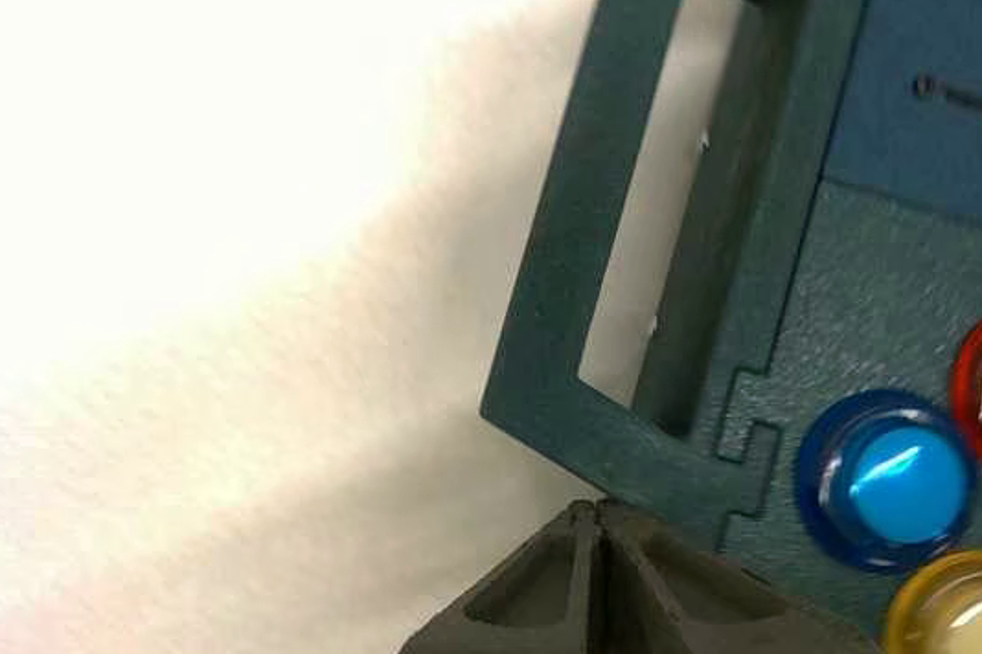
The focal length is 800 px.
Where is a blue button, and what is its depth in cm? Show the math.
Location: (909, 467)
Endpoints: (908, 427), (908, 542)
Size in pixels = 542 - 427 = 115 px
Actual size ≈ 2.3 cm
Depth = focal length * actual size / size in pixels = 800 * 2.3 / 115 = 16.0 cm
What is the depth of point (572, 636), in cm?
8.6
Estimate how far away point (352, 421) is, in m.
0.225
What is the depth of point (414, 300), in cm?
22.7
